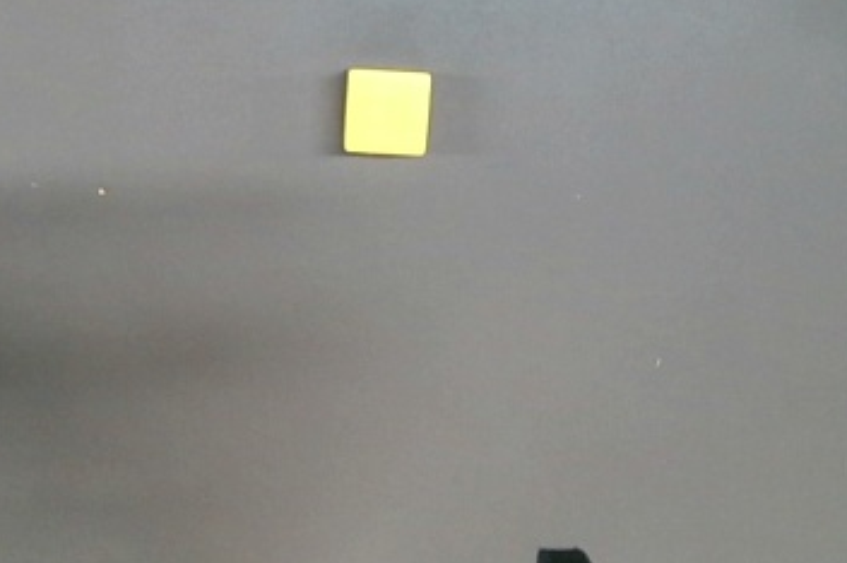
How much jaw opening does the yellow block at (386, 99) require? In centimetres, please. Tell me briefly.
5.0cm, roughly.
